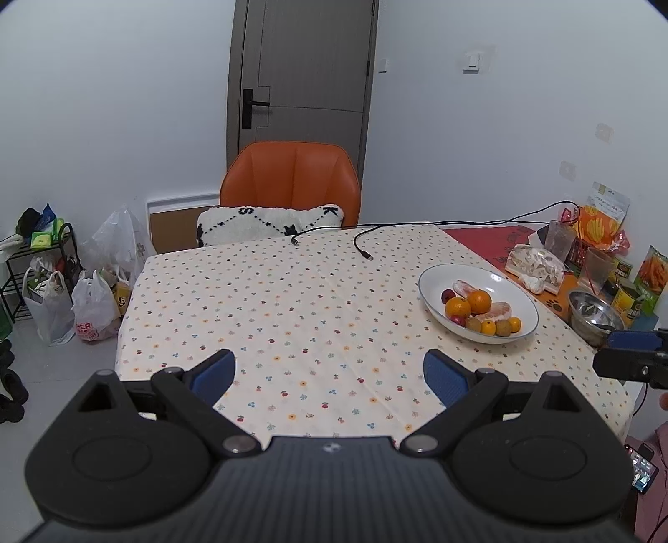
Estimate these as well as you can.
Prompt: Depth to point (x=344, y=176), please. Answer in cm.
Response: about 100.7 centimetres

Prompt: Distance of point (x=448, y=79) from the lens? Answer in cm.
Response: about 115.7 centimetres

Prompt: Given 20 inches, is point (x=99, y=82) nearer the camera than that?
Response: no

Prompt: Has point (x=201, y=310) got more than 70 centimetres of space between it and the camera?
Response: no

